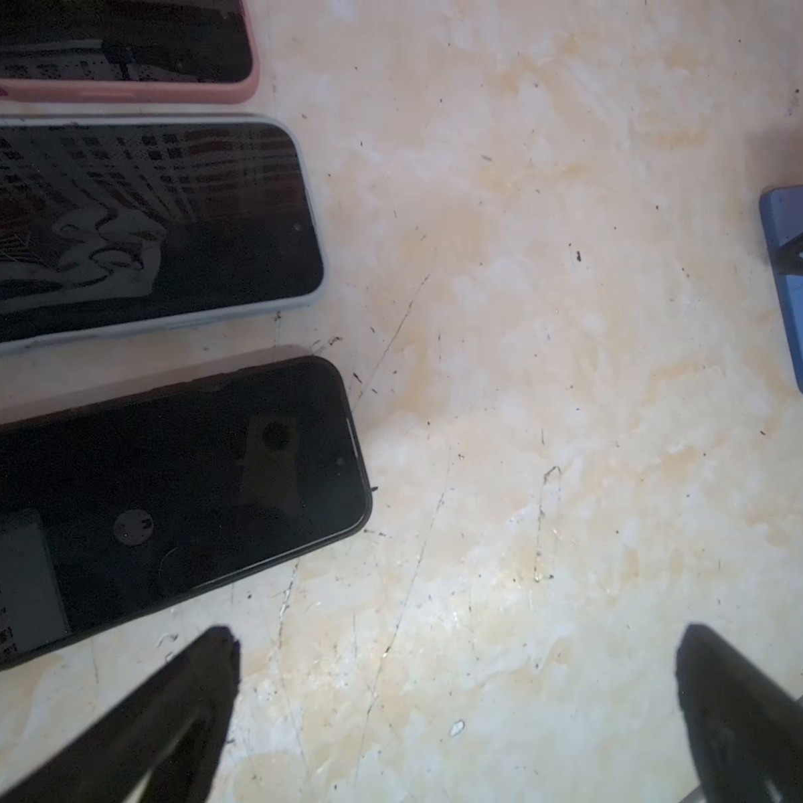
- Looking at the wrist camera feed, what's the up/down separation between the pink cased phone @ (x=56, y=51) and the gripper's pointing line?
- 11.9 centimeters up.
- Find: distance between gripper tips and the black phone @ (x=52, y=525).
- 15.2 centimeters.
- Align with the pink cased phone @ (x=56, y=51): left or right?
- Left.
- I need the approach-axis distance from the fingertips to the pink cased phone @ (x=56, y=51).
- 13.9 centimeters.
